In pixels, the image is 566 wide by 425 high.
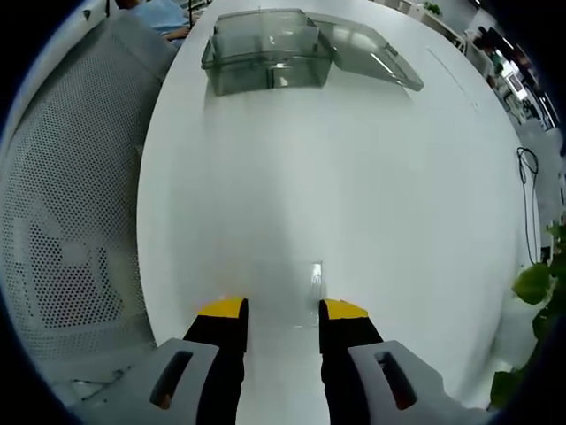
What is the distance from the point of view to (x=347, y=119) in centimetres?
14.9

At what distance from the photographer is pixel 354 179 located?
138 millimetres

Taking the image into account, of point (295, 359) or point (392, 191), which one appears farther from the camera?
point (392, 191)

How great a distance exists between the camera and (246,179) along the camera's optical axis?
0.448 ft

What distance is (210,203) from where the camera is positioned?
0.133 m

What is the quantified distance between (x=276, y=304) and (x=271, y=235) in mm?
49

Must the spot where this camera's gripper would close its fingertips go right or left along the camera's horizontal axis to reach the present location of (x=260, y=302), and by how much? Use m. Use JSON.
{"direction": "left", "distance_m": 0.020}

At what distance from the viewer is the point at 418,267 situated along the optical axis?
0.126 meters

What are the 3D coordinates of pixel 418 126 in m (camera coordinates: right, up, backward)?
(0.153, 0.102, -0.153)

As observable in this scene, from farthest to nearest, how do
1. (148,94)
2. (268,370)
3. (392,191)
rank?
1. (148,94)
2. (392,191)
3. (268,370)

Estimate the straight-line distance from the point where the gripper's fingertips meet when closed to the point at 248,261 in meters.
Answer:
0.041

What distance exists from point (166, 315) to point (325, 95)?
0.247 metres

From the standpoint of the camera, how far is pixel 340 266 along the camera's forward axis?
4.96 inches

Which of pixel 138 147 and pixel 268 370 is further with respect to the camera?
pixel 138 147

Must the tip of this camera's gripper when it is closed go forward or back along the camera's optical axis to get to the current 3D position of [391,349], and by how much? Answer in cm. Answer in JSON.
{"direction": "back", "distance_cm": 7.6}

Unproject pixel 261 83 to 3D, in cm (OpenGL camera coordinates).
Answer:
(-2.1, 12.5, -14.4)

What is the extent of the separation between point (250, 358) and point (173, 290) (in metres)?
0.079

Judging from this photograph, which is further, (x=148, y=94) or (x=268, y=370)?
(x=148, y=94)

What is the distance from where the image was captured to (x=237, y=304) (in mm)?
97

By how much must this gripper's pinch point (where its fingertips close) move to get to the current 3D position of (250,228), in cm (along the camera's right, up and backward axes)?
(-2.7, 5.3, -0.5)

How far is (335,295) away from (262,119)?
15.4 centimetres

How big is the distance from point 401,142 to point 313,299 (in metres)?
0.164

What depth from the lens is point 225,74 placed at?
0.123 metres

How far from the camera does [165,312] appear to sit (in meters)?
0.116

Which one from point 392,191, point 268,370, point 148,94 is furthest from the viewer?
point 148,94

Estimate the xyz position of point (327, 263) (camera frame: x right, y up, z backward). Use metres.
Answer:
(0.031, -0.033, -0.126)

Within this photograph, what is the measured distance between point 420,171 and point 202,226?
19.9 centimetres
